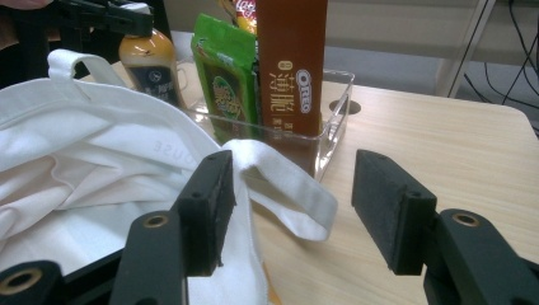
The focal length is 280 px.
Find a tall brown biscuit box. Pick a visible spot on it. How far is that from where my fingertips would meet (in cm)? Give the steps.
Where the fingertips would meet: at (291, 169), depth: about 11.2 cm
Tall brown biscuit box: at (290, 18), depth: about 20.7 cm
Ahead = object depth - fingertip depth = 20.7 - 11.2 = 9.5 cm
Right of the fingertips: about 0.7 cm
Down from the fingertips: about -10.8 cm
Total distance = sqrt(ahead^2 + right^2 + down^2) = sqrt(9.5^2 + 0.7^2 + (-10.8)^2) = 14.4 cm
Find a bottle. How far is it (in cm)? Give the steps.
Position in the image: (146, 52)
Opposite edges: (127, 74), (176, 66)
Apparent size = sqrt((176 - 127)^2 + (74 - 66)^2) = 50 px
Physical size: about 5.4 cm
Depth = focal length * physical size / apparent size = 280 * 5.4 / 50 = 30.2 cm
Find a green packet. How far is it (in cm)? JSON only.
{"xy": [221, 42], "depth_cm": 26.4}
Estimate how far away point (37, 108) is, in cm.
25.1
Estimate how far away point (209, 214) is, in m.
0.07
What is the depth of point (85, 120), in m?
0.26
